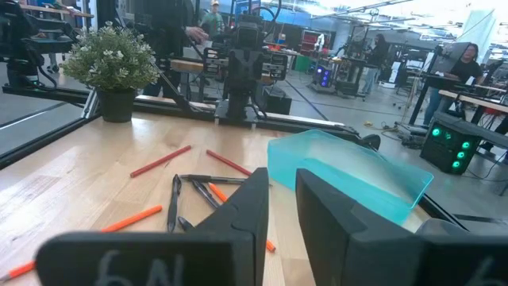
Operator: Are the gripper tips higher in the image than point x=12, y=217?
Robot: Yes
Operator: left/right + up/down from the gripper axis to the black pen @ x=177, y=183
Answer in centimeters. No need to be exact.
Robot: Left by 14 cm and down by 16 cm
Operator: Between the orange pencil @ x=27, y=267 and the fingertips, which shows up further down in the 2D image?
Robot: The orange pencil @ x=27, y=267
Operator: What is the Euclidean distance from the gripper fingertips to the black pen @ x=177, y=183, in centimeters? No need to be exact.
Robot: Approx. 35 cm
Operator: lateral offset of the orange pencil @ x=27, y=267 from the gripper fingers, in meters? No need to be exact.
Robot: Left by 0.04 m
